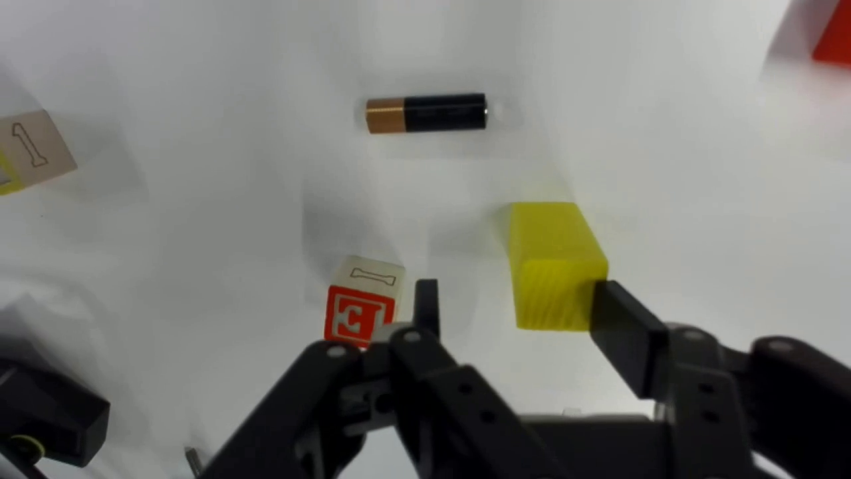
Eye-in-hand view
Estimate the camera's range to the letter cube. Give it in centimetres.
The depth is 20.2 cm.
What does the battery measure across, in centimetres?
I'd estimate 1.3 cm.
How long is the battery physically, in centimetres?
Probably 4.7 cm.
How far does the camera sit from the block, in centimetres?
Maybe 16.3 cm.
